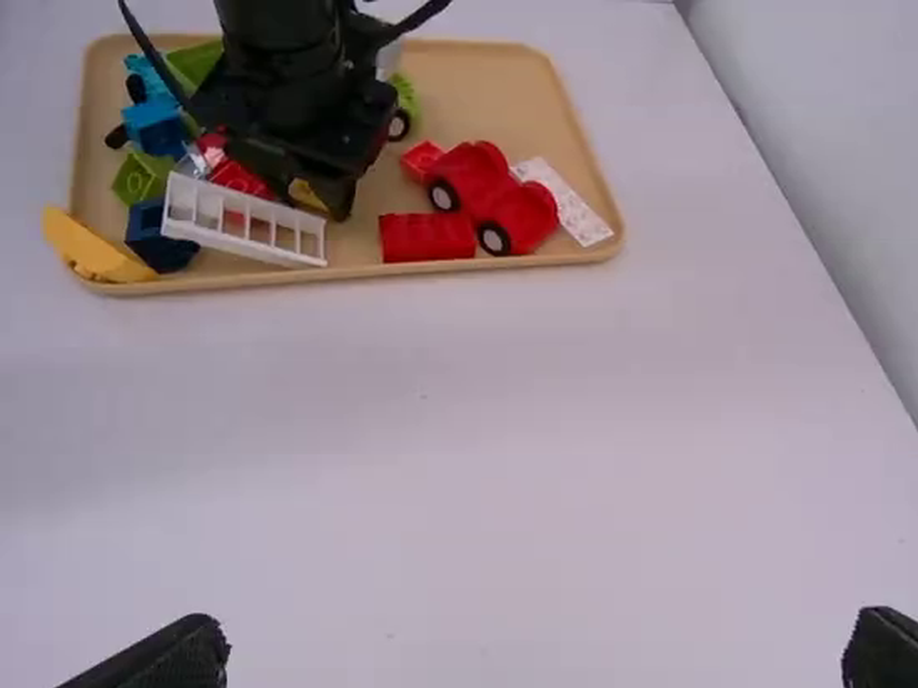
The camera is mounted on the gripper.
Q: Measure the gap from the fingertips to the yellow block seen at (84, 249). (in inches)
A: about 16.0 inches
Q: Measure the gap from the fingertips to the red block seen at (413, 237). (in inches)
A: about 15.4 inches
